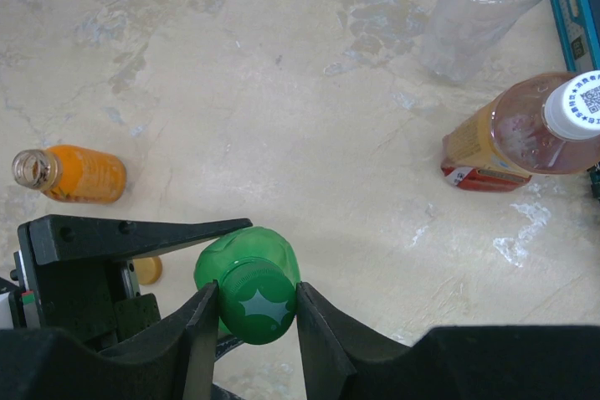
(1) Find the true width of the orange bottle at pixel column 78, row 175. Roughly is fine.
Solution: roughly 6cm
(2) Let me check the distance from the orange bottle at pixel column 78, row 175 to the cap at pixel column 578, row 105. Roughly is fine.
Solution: roughly 40cm
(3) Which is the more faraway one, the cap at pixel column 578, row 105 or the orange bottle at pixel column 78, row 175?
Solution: the orange bottle
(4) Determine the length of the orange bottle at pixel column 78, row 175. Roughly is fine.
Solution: roughly 12cm
